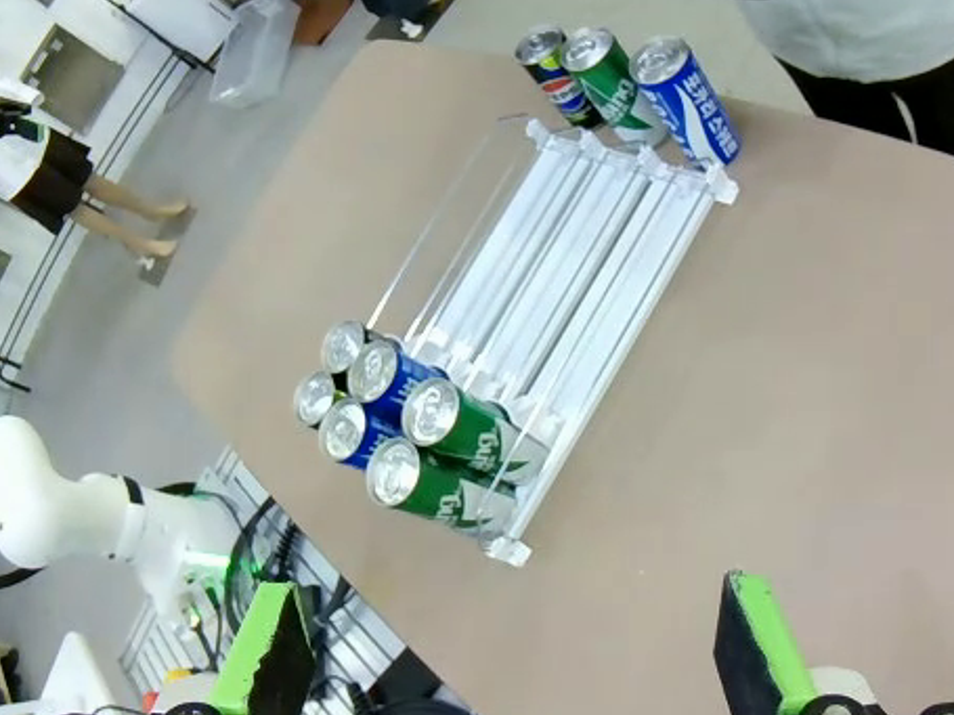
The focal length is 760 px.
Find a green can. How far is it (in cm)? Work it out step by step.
Pixel: (460, 428)
Edges: (459, 464), (490, 402)
Apparent size = √((490 - 459)² + (464 - 402)²) = 69 px
Actual size ≈ 5.3 cm
Depth = focal length × actual size / apparent size = 760 × 5.3 / 69 = 58.4 cm
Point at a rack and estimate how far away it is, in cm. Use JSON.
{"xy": [577, 229], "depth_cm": 72.2}
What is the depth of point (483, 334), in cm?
73.6
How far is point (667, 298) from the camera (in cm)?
64.4
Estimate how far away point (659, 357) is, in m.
0.63
